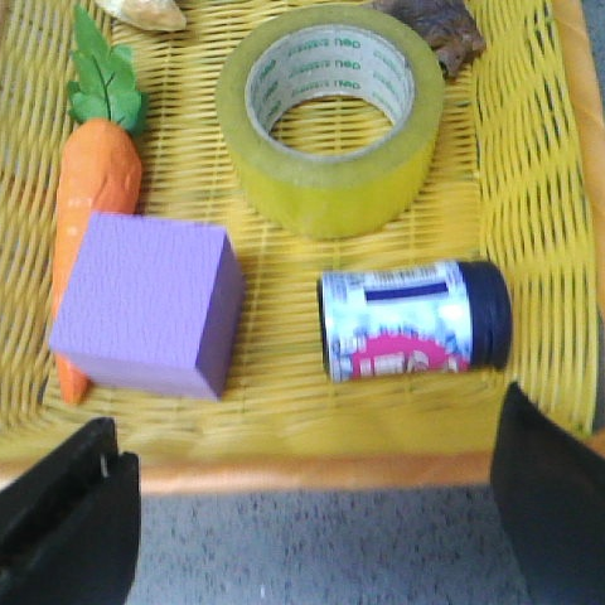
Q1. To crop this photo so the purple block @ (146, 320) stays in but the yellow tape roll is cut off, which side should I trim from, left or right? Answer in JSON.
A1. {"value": "right"}

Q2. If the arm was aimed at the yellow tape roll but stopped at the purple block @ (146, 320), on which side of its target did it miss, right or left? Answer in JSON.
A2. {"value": "left"}

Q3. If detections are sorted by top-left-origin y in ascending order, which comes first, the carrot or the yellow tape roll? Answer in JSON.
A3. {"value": "the yellow tape roll"}

